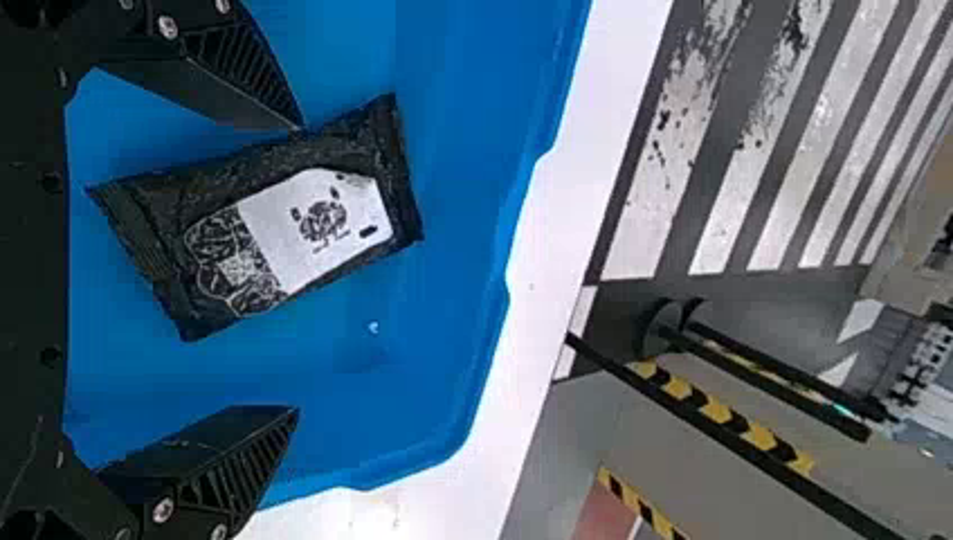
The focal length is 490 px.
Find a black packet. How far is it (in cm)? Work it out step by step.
Pixel: (288, 190)
Edges: (137, 266), (408, 181)
Size in the image = sqrt((408 - 137)**2 + (266 - 181)**2) = 284 px
Real size ~ 13.5 cm
Depth = focal length * real size / size in the image = 490 * 13.5 / 284 = 23.3 cm
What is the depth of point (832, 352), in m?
5.557
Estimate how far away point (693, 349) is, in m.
2.243
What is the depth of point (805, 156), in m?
2.763
